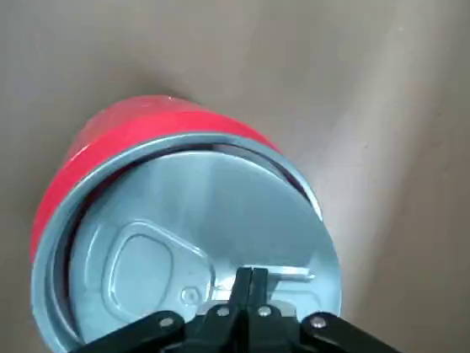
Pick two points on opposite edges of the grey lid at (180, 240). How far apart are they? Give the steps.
Real size ≈ 12.3 cm
Edges: (72, 253), (324, 225)
Size in the image = √((324 - 72)² + (253 - 225)²) = 254 px
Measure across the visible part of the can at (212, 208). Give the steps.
Real size ≈ 14.4 cm
Edges: (31, 235), (314, 194)
Size in the image = √((314 - 31)² + (235 - 194)²) = 286 px
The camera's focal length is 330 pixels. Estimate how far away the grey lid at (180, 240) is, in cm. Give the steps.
Depth = focal length × real size / size in the image = 330 × 12.3 / 254 = 16.0 cm
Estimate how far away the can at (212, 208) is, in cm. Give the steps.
Depth = focal length × real size / size in the image = 330 × 14.4 / 286 = 16.6 cm
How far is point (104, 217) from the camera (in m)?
0.15
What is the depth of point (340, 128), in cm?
45.0
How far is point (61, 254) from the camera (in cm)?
15.1
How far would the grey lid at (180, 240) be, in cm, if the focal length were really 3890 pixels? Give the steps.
Depth = focal length × real size / size in the image = 3890 × 12.3 / 254 = 188.4 cm
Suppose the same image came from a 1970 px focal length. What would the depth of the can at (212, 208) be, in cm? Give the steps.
Depth = focal length × real size / size in the image = 1970 × 14.4 / 286 = 99.2 cm
